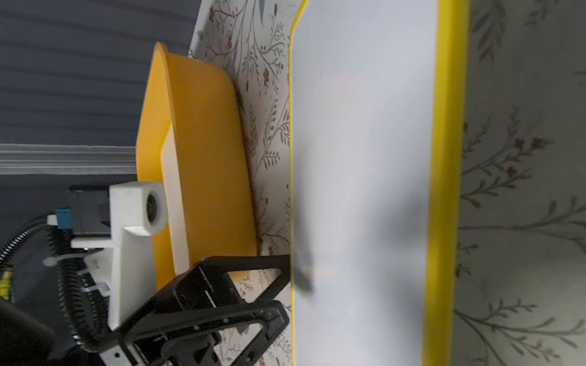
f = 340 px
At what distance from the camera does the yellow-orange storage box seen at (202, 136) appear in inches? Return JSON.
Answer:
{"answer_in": 13.6}
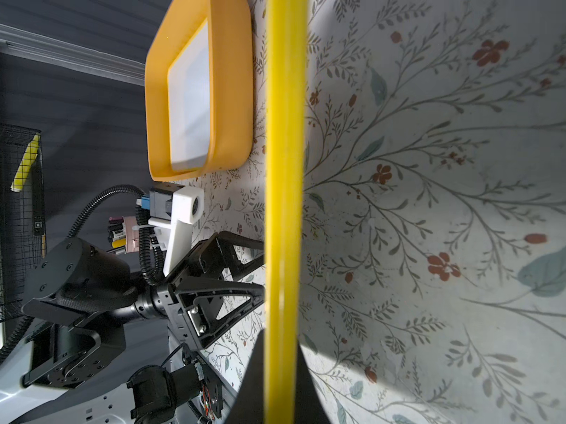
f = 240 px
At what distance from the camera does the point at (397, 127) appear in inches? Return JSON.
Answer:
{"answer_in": 7.3}
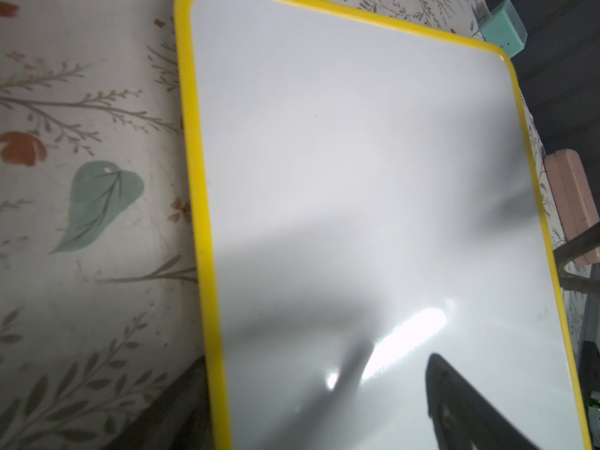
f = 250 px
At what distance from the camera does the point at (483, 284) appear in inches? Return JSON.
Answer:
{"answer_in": 5.2}
